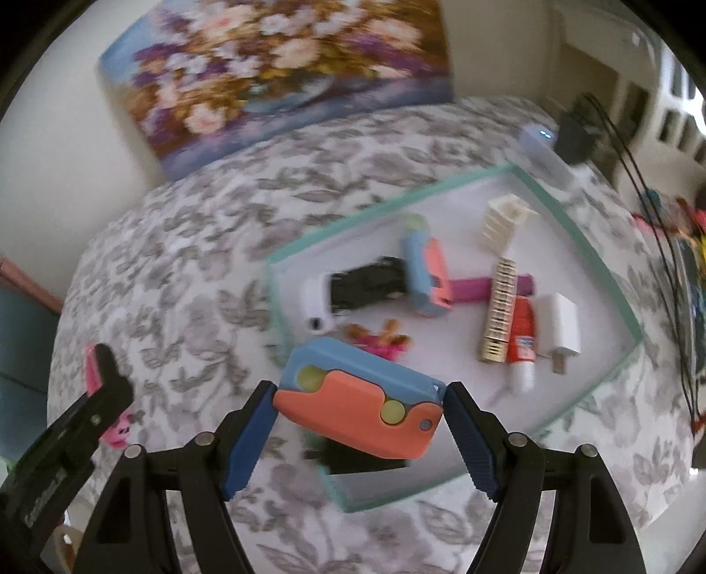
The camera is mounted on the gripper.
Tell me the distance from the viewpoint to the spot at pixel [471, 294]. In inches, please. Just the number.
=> 8.2
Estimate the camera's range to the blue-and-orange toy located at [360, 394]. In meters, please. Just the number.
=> 0.103
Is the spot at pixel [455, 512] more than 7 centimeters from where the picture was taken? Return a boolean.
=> true
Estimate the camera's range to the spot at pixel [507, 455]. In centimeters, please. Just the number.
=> 6.4
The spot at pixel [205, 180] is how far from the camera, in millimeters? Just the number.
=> 400
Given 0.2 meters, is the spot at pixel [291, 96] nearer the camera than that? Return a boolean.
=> false
